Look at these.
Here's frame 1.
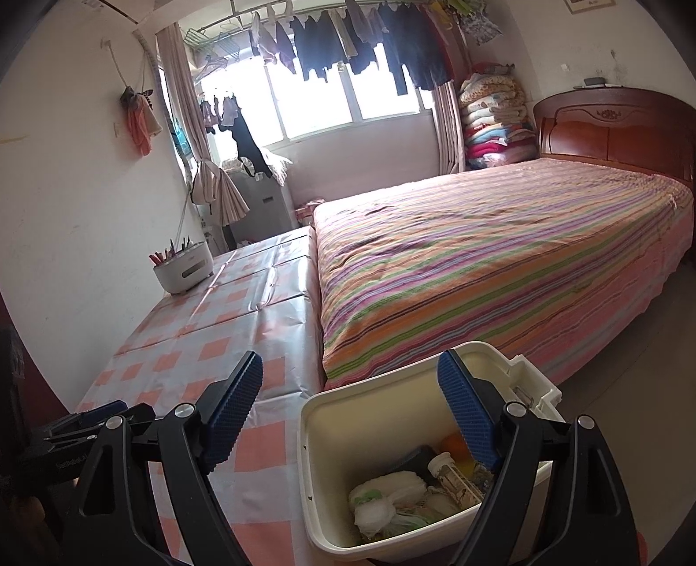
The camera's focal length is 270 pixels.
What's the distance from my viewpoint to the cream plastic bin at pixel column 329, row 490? 20.1cm.
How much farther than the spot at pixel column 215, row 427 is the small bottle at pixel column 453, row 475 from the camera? 16.5cm.
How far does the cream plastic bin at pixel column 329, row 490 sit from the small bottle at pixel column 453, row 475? 14.5cm.
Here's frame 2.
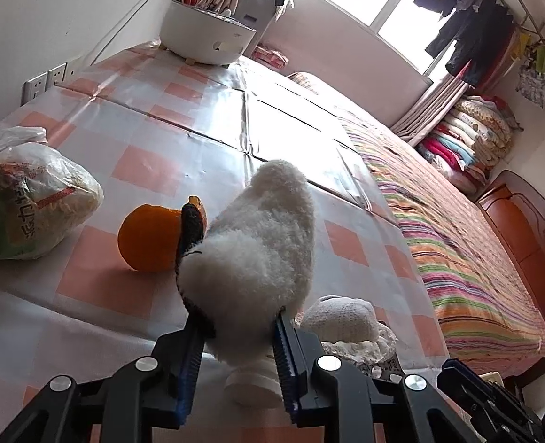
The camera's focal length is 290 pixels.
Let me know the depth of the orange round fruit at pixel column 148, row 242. 15.7cm.
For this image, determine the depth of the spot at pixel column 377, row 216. 45.0cm.
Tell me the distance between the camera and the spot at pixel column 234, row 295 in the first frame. 62.8cm.
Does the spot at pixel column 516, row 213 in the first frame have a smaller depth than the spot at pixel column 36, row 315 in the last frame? No.
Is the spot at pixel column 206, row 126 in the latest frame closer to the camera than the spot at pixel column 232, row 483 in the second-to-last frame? No.
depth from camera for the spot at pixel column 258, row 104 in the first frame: 227.9cm.
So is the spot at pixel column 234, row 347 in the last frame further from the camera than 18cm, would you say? No.
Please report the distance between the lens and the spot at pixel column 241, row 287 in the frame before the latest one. 66.2cm.
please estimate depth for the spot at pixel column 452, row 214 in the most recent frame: 92.5cm.
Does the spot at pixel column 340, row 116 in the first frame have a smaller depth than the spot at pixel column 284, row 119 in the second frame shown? No.
